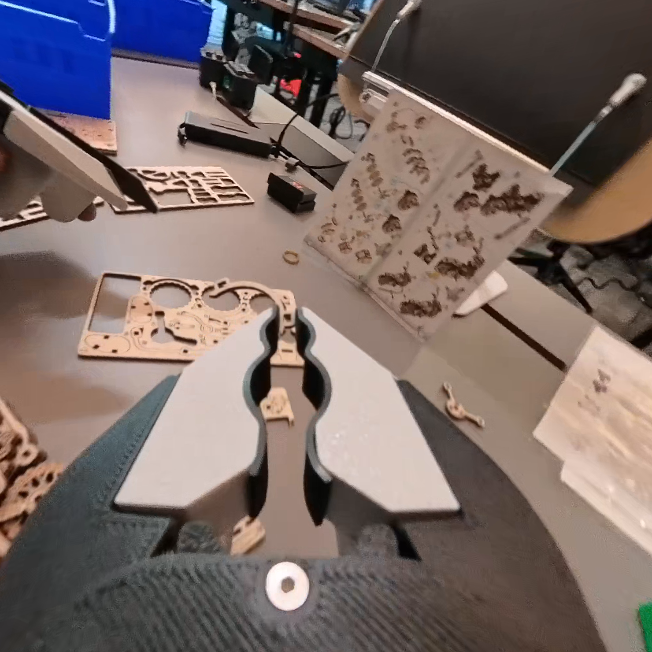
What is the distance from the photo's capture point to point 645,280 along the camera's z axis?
3115 mm

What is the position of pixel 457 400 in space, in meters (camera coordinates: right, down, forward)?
(0.110, 0.065, 0.316)

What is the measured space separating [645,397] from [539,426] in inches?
7.33

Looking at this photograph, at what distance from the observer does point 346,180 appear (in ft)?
1.219

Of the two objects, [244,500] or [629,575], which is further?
[629,575]

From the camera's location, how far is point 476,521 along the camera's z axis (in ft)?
0.210

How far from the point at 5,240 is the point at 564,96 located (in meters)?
0.459

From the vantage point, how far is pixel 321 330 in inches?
4.57

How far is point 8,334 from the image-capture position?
21.0 cm

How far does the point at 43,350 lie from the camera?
0.211m

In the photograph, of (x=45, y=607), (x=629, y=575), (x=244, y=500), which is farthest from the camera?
(x=629, y=575)

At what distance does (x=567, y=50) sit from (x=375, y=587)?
0.406 m

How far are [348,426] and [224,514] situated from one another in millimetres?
32

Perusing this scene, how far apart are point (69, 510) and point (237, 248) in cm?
33.2

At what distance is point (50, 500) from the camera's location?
58mm

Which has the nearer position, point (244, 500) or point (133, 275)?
point (244, 500)

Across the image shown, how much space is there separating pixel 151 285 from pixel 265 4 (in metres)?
2.656

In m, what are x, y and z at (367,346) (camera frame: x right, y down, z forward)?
(0.034, 0.020, 0.326)

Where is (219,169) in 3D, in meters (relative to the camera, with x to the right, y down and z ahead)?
(-0.147, -0.208, 0.470)

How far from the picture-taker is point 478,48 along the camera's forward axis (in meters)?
0.343

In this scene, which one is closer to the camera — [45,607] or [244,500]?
[45,607]

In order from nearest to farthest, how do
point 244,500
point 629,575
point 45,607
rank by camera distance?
point 45,607 < point 244,500 < point 629,575

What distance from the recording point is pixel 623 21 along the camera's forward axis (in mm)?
299
